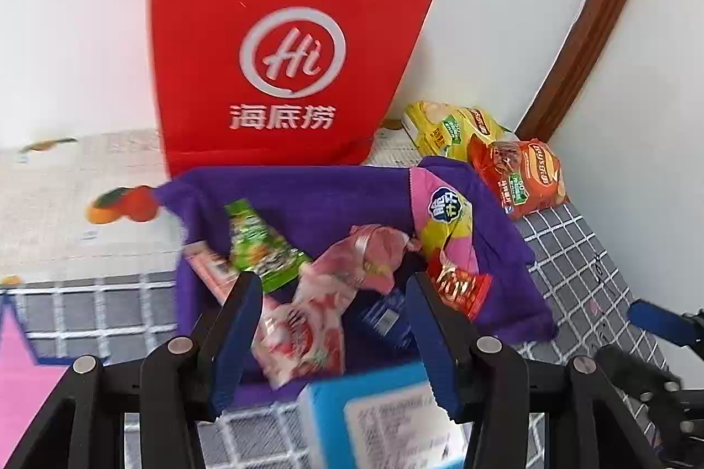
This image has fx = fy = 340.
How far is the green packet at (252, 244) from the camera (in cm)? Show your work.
Physical size ≈ 6.9 cm
Endpoints: (229, 223), (290, 280)
Size in pixels = √((290 − 229)² + (280 − 223)²) = 83 px
Distance from the camera = focal length × physical size ÷ size in pixels = 340 × 6.9 ÷ 83 = 28.3 cm
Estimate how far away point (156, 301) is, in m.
0.244
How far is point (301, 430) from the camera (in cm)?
20.8
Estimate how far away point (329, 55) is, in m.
0.263
